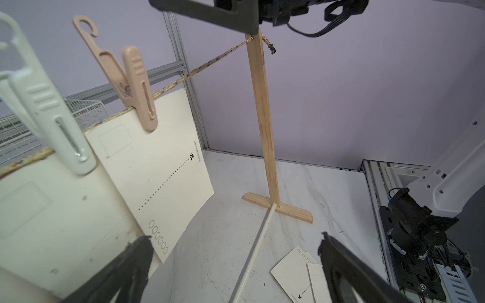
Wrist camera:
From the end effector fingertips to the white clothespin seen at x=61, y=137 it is 11.3 cm.
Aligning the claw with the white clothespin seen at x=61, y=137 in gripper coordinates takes 9.8 cm left and 5.1 cm up.
